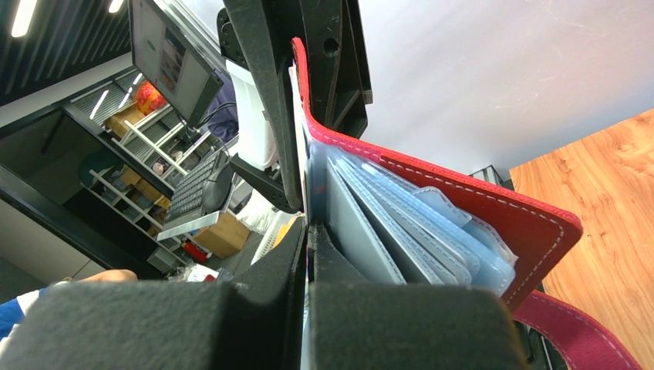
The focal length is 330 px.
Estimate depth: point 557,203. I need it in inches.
20.5 inches
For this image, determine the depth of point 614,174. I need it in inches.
19.2 inches
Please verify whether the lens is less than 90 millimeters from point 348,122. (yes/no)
No
